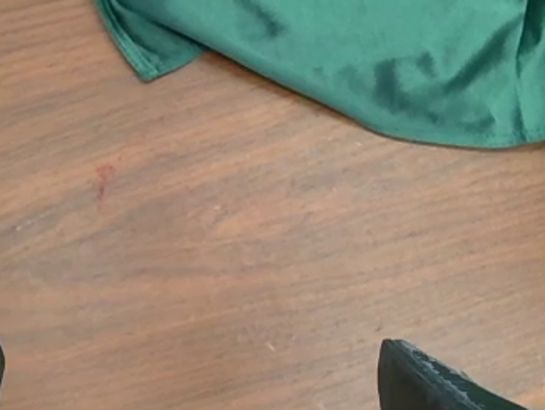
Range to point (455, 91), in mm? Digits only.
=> 372
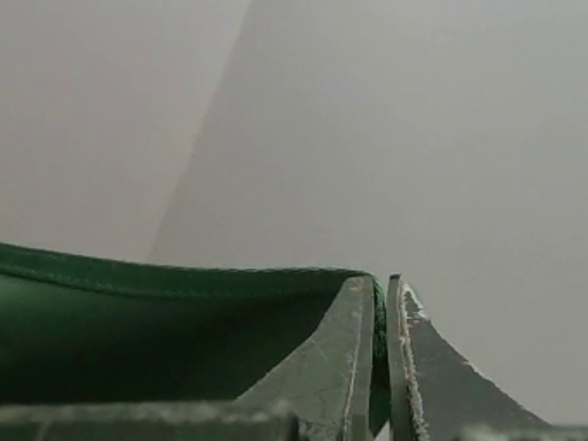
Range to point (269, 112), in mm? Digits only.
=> 865
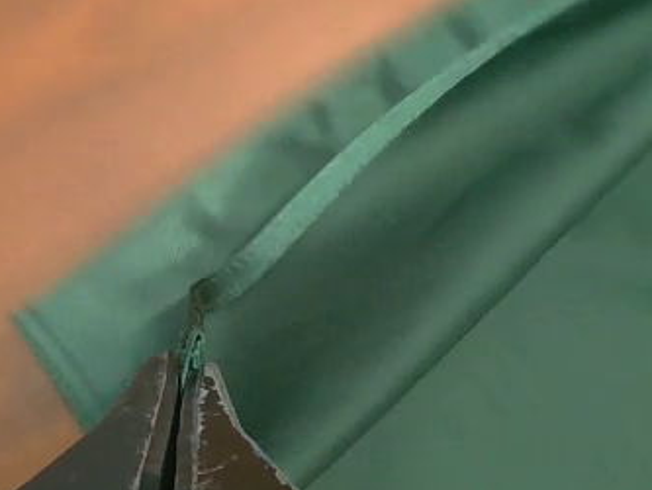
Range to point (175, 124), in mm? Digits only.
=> 247
